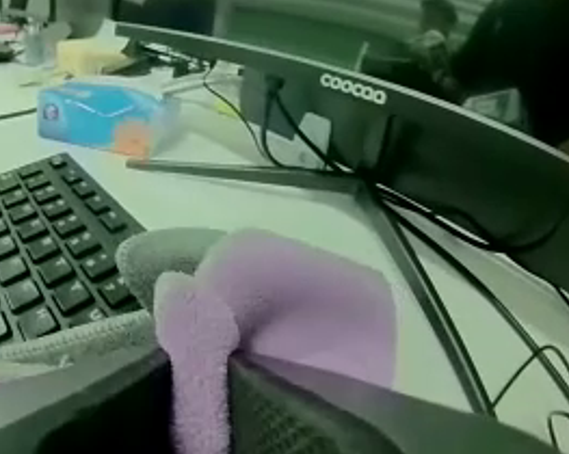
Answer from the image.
Prompt: What's the 3D distance pixel (379, 115) to the purple cloth located at (262, 297)?
Response: Close to 21.3cm.

Prompt: I want the one farther from the camera, the keyboard located at (18, 247) or the purple cloth located at (262, 297).
Response: The farther one is the keyboard.

Prompt: What's the camera's distance to pixel (221, 158)?
Response: Looks like 35.1cm.

